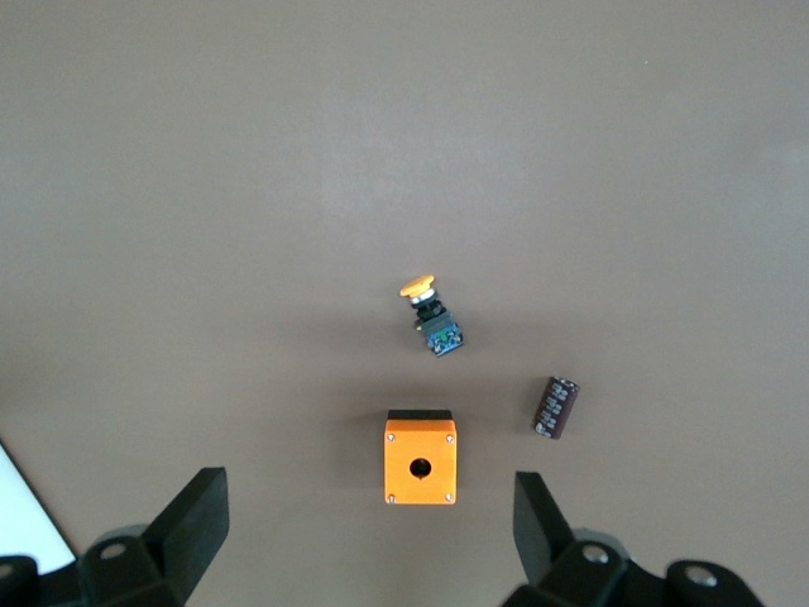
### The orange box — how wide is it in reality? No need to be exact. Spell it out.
three inches

